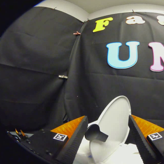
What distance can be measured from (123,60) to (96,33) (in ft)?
2.116

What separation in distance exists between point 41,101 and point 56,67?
456 mm

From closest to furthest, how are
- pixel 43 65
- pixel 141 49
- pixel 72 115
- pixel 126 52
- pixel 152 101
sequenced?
pixel 152 101, pixel 141 49, pixel 126 52, pixel 43 65, pixel 72 115

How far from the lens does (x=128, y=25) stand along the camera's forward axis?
0.648 m

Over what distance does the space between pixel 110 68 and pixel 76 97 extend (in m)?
0.530

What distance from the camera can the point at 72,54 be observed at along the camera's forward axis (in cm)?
101.4

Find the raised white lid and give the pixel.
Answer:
[117, 116]

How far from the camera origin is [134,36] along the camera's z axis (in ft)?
1.956

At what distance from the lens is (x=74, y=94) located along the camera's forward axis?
960 mm

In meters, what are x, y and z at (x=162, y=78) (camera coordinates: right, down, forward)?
(0.581, -0.036, 0.399)

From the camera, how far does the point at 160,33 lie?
38.7cm

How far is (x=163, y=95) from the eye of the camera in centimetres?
38.0

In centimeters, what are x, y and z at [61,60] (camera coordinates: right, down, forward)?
(-26.0, -28.0, 96.0)

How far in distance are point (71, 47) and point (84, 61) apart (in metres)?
0.323

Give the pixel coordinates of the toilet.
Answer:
(127, 156)

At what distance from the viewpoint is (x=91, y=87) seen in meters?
0.840

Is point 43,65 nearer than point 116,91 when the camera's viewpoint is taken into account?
No

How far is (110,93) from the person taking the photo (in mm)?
699
